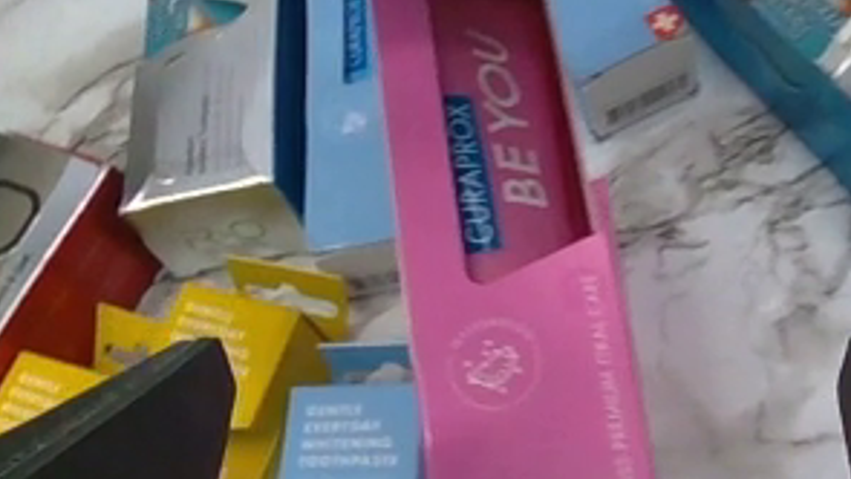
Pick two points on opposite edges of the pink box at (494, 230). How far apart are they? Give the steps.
Physical span ≈ 3.8 cm
Endpoints: (399, 246), (604, 212)
Span in the image = √((604 − 399)² + (246 − 212)²) = 208 px
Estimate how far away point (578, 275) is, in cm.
19.3
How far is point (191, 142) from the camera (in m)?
0.324
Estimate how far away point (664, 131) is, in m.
0.346
